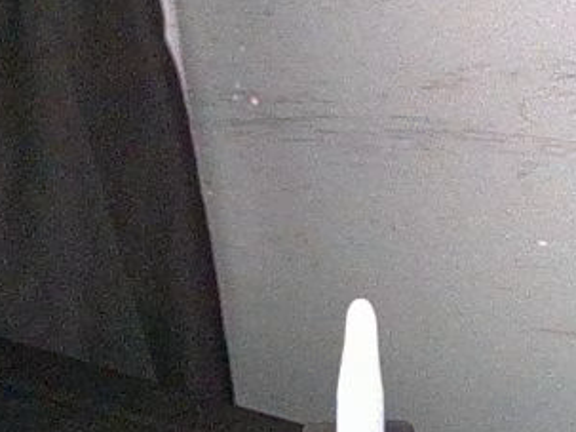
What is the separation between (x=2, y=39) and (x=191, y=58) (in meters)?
0.206

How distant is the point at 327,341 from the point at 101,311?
0.270 meters

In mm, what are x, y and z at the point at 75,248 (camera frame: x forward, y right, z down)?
(871, -244, 36)

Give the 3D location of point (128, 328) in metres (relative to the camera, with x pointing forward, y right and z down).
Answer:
(0.921, -0.192, 0.135)

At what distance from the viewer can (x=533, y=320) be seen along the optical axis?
731 millimetres

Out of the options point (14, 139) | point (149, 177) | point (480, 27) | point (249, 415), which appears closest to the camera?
point (249, 415)

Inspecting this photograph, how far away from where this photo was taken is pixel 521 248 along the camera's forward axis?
71.5 cm

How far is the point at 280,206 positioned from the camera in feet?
2.826

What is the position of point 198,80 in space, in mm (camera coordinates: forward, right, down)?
(872, -104, -159)

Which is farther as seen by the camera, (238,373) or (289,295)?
(238,373)

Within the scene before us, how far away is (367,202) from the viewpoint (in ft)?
2.608

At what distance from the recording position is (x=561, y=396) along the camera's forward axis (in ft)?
2.427

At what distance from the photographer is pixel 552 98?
654 mm

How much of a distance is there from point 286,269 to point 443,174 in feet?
0.787

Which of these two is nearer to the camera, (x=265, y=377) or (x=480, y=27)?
(x=480, y=27)

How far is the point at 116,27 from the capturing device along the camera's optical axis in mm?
824

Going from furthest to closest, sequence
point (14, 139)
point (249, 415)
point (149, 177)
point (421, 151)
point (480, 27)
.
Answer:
point (149, 177) → point (14, 139) → point (421, 151) → point (480, 27) → point (249, 415)

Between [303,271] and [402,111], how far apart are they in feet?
0.767

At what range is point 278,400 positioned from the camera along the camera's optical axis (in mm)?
957

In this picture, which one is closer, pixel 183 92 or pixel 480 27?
pixel 480 27

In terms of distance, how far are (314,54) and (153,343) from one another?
406 mm

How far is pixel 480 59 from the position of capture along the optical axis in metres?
0.680

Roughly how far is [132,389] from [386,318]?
32.0cm
